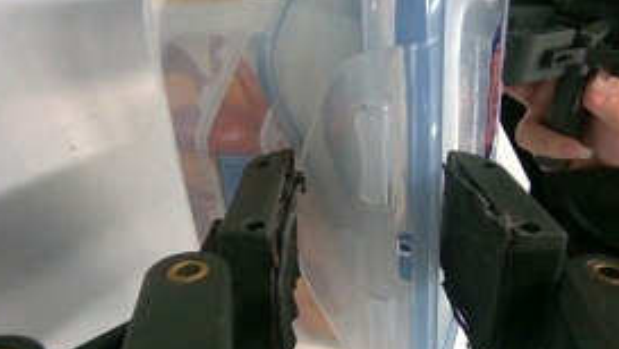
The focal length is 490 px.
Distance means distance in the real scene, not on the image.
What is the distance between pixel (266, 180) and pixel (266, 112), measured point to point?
Approximately 2.5 centimetres.
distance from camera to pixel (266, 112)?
Approximately 11.4 centimetres.
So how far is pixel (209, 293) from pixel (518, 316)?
Approximately 4.6 centimetres.
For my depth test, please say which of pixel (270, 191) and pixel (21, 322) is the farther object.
Pixel (21, 322).
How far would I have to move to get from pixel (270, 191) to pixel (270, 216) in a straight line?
Approximately 0.9 centimetres.
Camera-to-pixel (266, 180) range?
Approximately 9.4 centimetres.
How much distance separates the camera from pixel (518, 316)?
Approximately 7.3 centimetres.
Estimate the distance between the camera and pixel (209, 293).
Approximately 6.5 centimetres.
